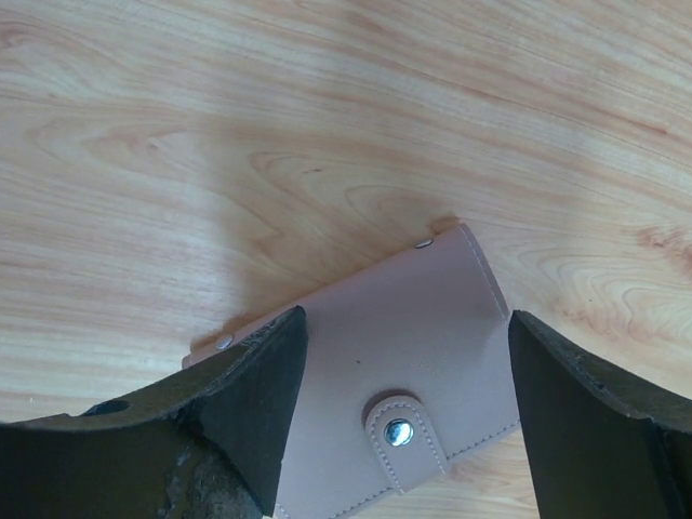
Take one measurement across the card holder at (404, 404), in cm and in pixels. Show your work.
Real size ≈ 7.6 cm
Edge pixels: (333, 285), (424, 481)
Size in pixels = √((424 - 333)² + (481 - 285)²) = 216 px
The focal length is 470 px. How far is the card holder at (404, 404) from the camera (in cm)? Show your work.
Depth = focal length · real size / size in pixels = 470 · 7.6 / 216 = 16.5 cm
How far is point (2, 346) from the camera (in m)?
0.144
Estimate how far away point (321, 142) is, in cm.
14.5
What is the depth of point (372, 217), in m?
0.155
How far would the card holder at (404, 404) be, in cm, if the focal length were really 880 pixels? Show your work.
Depth = focal length · real size / size in pixels = 880 · 7.6 / 216 = 31.0 cm
